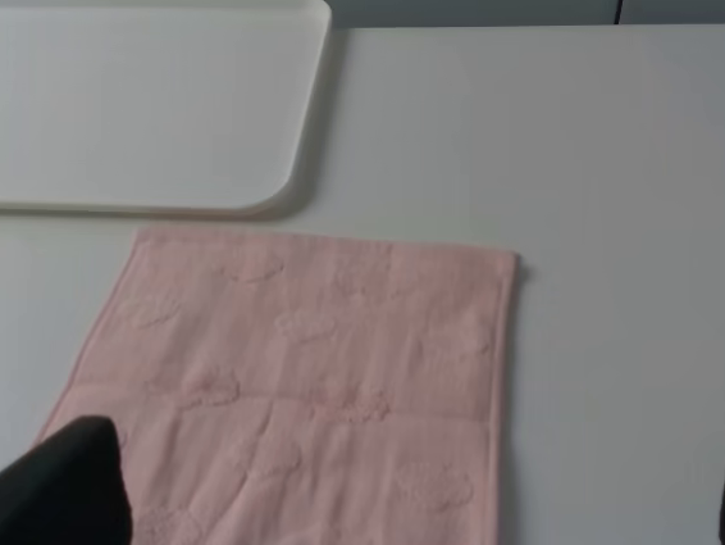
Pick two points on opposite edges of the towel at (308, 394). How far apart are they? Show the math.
Actual size ≈ 23.6 cm
Endpoints: (69, 380), (501, 407)
Apparent size = √((501 - 69)² + (407 - 380)²) = 433 px
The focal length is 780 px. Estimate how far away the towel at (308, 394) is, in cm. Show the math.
Depth = focal length · actual size / apparent size = 780 · 23.6 / 433 = 42.5 cm
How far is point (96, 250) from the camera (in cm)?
49.8
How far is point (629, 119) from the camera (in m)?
0.561
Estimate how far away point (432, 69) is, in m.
0.612
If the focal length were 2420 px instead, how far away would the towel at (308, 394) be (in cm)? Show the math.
Depth = focal length · actual size / apparent size = 2420 · 23.6 / 433 = 131.9 cm
